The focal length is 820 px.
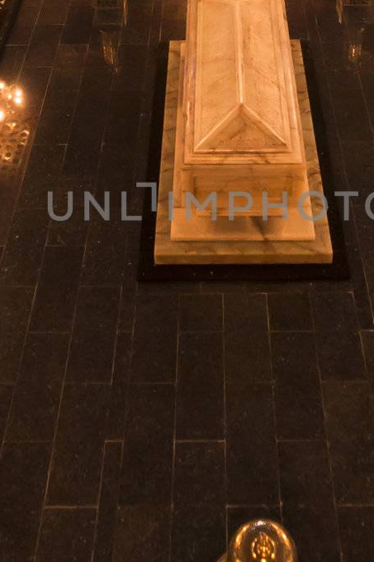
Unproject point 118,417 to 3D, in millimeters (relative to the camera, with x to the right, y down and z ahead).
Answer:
(-293, 585, 3673)

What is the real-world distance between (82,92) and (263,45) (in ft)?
4.50

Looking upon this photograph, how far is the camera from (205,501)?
3384 millimetres

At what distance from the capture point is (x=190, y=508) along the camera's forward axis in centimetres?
336

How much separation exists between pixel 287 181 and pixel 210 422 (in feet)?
4.46

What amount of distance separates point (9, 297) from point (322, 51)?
2937 mm

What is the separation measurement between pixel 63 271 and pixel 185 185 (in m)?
0.78

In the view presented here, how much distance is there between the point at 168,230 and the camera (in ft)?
14.4

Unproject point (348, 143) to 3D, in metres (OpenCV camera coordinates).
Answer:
(1.00, -0.85, 4.98)

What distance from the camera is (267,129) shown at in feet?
13.4

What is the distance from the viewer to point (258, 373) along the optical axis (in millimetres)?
3802

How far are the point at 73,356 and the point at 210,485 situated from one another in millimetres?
918

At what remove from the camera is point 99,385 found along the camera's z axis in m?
3.79

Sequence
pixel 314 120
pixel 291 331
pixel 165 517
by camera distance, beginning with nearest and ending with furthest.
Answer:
pixel 165 517 < pixel 291 331 < pixel 314 120

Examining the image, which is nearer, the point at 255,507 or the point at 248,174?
the point at 255,507

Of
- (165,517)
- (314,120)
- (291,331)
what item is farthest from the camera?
(314,120)

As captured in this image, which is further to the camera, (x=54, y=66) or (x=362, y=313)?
(x=54, y=66)

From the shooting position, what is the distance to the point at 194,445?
3560 millimetres

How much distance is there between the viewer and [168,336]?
3.97 m

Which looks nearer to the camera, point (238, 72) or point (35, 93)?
point (238, 72)

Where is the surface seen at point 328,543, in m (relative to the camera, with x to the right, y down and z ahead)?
(0.55, 1.00, 3.24)

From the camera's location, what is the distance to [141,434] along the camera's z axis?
3.61 metres

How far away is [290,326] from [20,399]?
4.24 ft
